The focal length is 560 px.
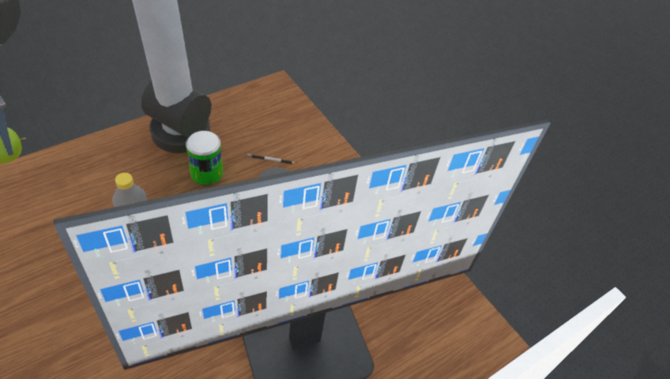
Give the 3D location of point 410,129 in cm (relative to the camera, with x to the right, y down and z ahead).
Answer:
(37.5, -29.7, 279.9)

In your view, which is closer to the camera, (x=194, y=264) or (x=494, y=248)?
(x=194, y=264)

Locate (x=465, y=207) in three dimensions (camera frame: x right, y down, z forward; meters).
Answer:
(0.196, 0.027, 0.844)

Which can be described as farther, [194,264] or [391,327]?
[391,327]

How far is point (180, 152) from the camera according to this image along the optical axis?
134.6cm

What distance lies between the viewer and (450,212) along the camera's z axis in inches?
33.12

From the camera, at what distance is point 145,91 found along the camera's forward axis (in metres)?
1.288

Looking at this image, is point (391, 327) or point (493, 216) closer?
point (493, 216)

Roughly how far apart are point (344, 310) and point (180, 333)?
1.240 ft

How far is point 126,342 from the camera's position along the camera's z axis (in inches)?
31.46

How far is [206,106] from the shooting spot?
1327mm

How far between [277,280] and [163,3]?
59.7cm

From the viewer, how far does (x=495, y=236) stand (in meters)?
2.426

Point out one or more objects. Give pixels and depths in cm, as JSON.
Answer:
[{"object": "pencil", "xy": [270, 159], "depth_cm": 136.0}, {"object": "can", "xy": [205, 158], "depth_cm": 122.2}, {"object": "monitor", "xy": [294, 252], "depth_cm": 77.2}]

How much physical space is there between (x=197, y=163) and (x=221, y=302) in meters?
0.501

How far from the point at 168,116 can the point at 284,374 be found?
63.0 centimetres

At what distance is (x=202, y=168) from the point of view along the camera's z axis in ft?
4.090

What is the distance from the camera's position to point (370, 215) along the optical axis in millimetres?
768
